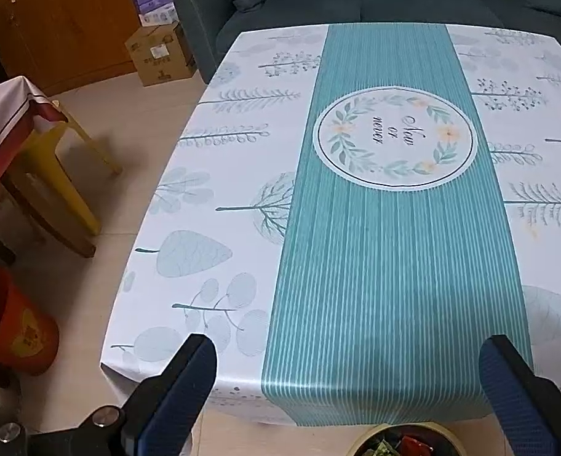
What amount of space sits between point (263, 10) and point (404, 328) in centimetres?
156.6

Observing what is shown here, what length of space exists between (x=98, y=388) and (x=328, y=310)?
102.6 centimetres

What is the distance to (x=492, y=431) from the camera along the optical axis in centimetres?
72.8

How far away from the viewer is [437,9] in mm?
1286

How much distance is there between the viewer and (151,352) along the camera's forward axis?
1.091 feet

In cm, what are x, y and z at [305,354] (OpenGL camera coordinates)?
(1.9, -10.5, -30.5)

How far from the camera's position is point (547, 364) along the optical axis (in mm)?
246

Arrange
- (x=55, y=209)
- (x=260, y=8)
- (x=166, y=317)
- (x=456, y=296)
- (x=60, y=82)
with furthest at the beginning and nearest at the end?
(x=60, y=82), (x=260, y=8), (x=55, y=209), (x=166, y=317), (x=456, y=296)

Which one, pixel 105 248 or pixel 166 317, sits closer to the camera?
pixel 166 317

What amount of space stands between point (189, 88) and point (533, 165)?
6.092 ft

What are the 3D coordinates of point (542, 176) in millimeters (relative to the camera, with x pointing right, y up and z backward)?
(301, 63, -362)

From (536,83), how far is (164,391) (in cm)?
63.4

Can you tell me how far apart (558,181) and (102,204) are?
159.4cm

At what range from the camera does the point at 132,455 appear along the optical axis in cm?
6.9

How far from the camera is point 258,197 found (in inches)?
16.57

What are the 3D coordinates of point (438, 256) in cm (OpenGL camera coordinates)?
(14.7, -2.7, -33.3)

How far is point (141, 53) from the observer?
1895 mm

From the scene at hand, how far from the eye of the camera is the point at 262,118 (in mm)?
509

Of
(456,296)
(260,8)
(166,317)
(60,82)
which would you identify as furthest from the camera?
(60,82)

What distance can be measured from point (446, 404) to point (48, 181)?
1.40 metres

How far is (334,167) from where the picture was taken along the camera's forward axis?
0.42 m

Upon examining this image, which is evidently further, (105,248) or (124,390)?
(105,248)
